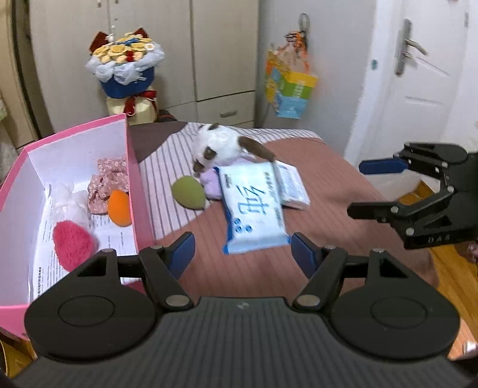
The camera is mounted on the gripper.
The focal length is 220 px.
[request] check: width of the green sponge at (188, 192) < 3 cm?
[reply] Nope
[request] Which one is closer to the lens, the fuzzy pink pompom at (73, 241) or the pink box at (65, 156), in this image?
[reply] The fuzzy pink pompom
[request] Distance of the green sponge at (188, 192) from the lens?
[reply] 29.2 cm
[request] Could you work out the distance between the green sponge at (188, 192) and the fuzzy pink pompom at (73, 241)?
[reply] 16.6 cm
